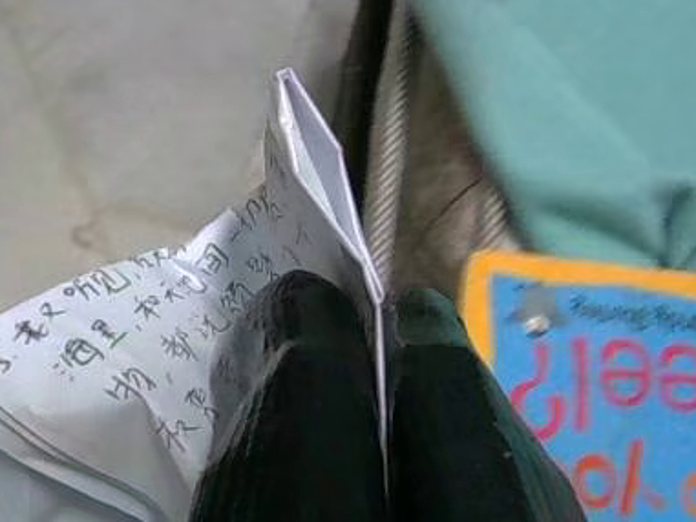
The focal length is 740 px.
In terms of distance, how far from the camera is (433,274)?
31.3 centimetres

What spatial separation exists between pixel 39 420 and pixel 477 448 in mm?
65

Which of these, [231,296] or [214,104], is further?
[214,104]

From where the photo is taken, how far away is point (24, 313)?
0.113 meters

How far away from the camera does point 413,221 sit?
342mm

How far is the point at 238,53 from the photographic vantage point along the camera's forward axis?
2.807 ft

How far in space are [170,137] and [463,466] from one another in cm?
79.3

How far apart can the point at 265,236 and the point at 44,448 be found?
0.050m

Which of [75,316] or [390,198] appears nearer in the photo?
[75,316]

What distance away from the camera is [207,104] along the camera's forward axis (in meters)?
0.831

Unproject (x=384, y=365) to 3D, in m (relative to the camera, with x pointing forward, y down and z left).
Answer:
(0.077, 0.011, -0.004)

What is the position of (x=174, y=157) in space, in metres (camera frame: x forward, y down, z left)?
(0.806, -0.113, 0.192)

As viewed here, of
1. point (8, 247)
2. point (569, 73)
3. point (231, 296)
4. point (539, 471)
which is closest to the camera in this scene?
point (539, 471)

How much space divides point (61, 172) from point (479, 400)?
2.594 feet

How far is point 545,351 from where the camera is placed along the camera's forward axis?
11.09 inches

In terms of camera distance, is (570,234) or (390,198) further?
(390,198)

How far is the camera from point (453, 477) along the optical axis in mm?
62

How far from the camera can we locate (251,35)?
0.865 m

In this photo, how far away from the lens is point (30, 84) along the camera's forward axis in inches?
31.79

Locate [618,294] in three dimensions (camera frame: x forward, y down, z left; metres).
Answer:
(0.293, 0.013, -0.103)

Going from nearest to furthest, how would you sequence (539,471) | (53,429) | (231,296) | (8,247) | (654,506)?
(539,471)
(53,429)
(231,296)
(654,506)
(8,247)

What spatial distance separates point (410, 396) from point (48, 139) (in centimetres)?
80.8
